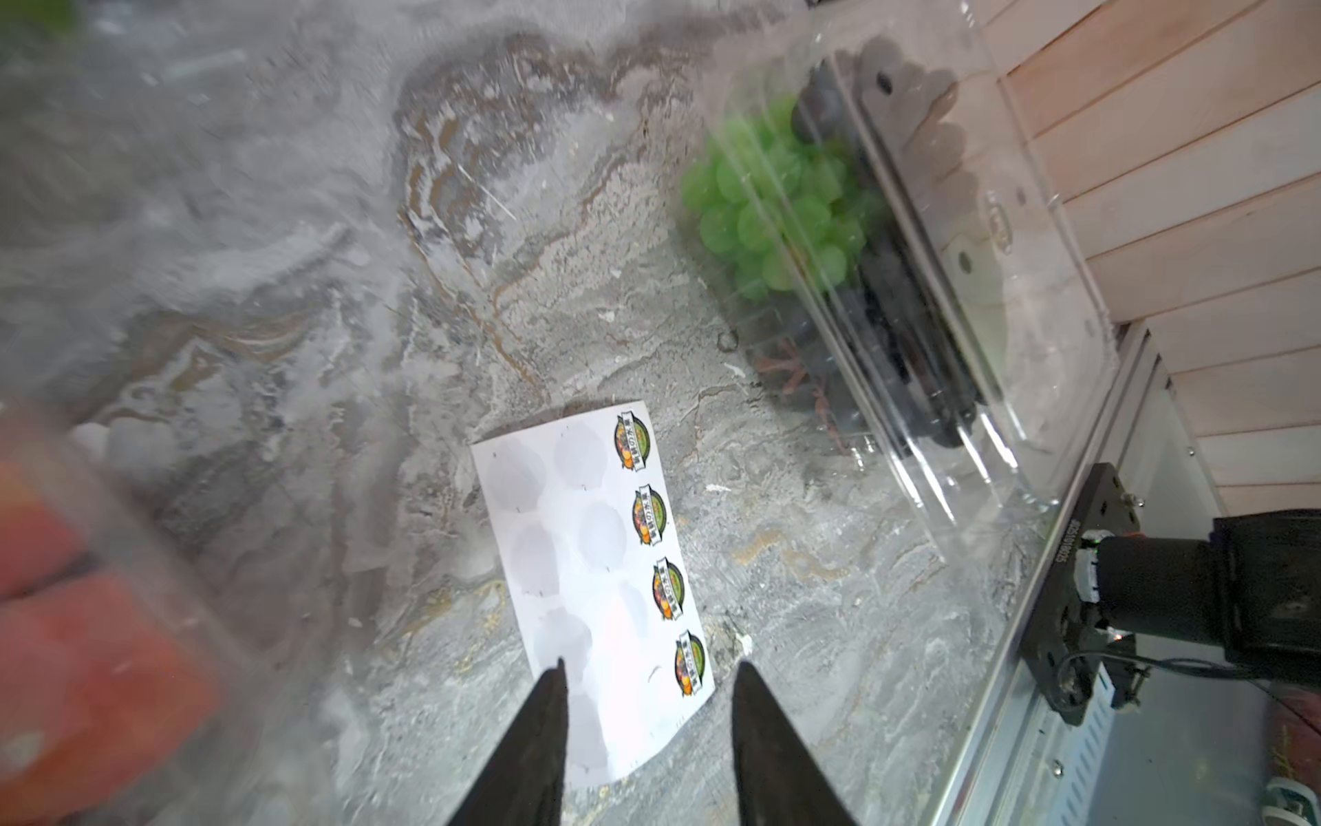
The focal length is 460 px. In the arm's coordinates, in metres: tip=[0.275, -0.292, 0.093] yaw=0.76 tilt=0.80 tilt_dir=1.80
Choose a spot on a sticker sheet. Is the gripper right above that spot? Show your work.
Sticker sheet: pixel (571, 477)
Going straight down, the gripper lands at: (546, 616)
Gap right in the image ≈ 0.008 m
Gap up in the image ≈ 0.046 m
Image right, in the arm's axes = (cos(yaw), sin(yaw)) = (cos(0.76), sin(0.76)) = (0.725, 0.689)
Image up, in the arm's axes = (-sin(yaw), cos(yaw)) = (-0.689, 0.725)
Move = gap right * image right + gap up * image up = 0.008 * (0.725, 0.689) + 0.046 * (-0.689, 0.725) = (-0.026, 0.039) m
Goal = tip + move = (0.275, -0.292) + (-0.026, 0.039) = (0.249, -0.253) m
Distance to move = sqrt((-0.026)^2 + 0.039^2) = 0.047 m
Lined up (within 0.02 m)? 0.047 >= 0.02, so no
